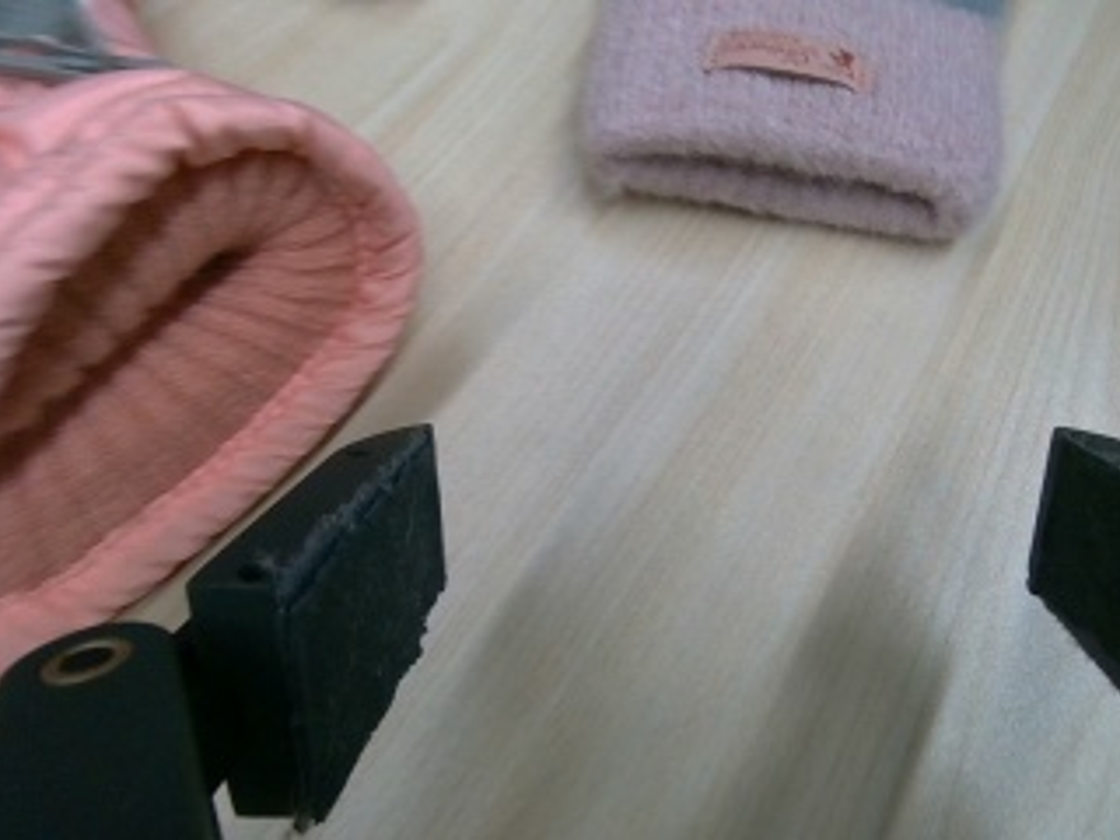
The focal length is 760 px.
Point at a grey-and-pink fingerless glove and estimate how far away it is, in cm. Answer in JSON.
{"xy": [799, 110], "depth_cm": 13.6}
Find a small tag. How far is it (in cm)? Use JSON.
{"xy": [782, 54], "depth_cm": 14.0}
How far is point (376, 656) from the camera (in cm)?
7.6
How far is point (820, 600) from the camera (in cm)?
12.1
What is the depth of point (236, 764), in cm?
6.3
